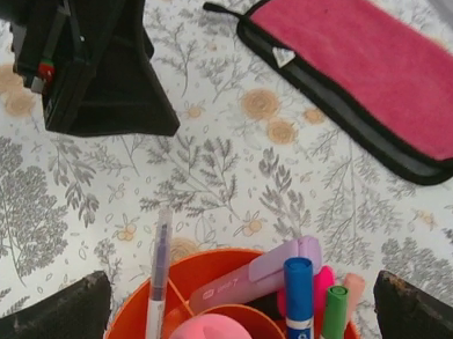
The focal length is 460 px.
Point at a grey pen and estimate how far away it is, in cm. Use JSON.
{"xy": [160, 267], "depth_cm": 26.8}
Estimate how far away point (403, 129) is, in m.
0.433
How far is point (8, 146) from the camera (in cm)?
43.2
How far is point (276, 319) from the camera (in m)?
0.271
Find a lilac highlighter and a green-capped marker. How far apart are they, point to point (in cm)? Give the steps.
Lilac highlighter: pixel (258, 279), depth ≈ 26.3 cm
Green-capped marker: pixel (335, 314), depth ≈ 23.3 cm
Gap in the image plane ≈ 4.1 cm
Depth gap = 26.3 − 23.3 = 3.0 cm
Total distance = √(gap in the image plane² + depth gap²) = √(4.1² + 3.0²) = 5.1 cm
